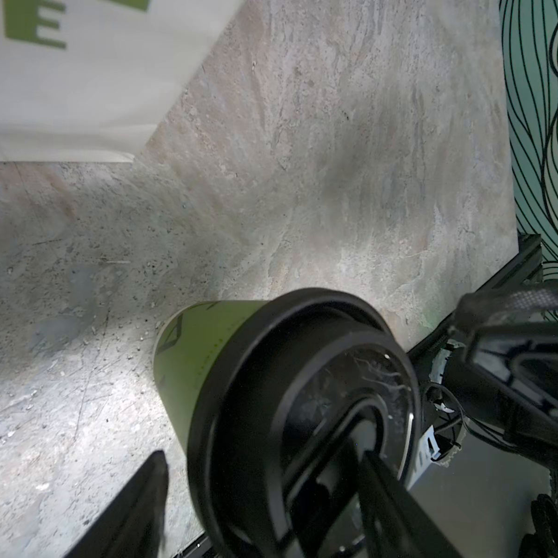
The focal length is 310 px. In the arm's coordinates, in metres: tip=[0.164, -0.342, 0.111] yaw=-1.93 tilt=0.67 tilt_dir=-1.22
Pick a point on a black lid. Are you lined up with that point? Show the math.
Black lid: at (303, 410)
Spot straight below the gripper: (253, 468)
Offset right in the picture ≈ 0.007 m
Offset up in the picture ≈ 0.020 m
Picture right, in the arm's axes = (cos(yaw), sin(yaw)) = (cos(-1.93), sin(-1.93)) = (-0.352, -0.936)
Picture up, in the arm's axes = (-sin(yaw), cos(yaw)) = (0.936, -0.352)
Move = offset right · picture right + offset up · picture up = 0.007 · (-0.352, -0.936) + 0.020 · (0.936, -0.352) = (0.016, -0.014) m
Goal = tip + move = (0.164, -0.342) + (0.016, -0.014) = (0.180, -0.356) m
Distance to move = √(0.016² + (-0.014)²) = 0.021 m
Lined up (within 0.02 m)? 0.021 ≥ 0.02, so no
